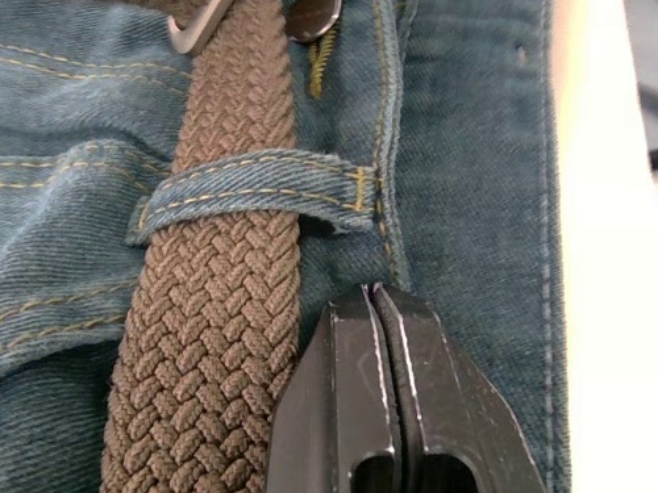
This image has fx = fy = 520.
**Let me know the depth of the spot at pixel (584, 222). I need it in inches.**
4.6 in

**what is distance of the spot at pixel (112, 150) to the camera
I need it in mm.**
108 mm

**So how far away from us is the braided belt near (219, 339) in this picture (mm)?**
79 mm

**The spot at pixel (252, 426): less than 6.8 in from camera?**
Yes

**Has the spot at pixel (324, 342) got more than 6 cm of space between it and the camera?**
Yes

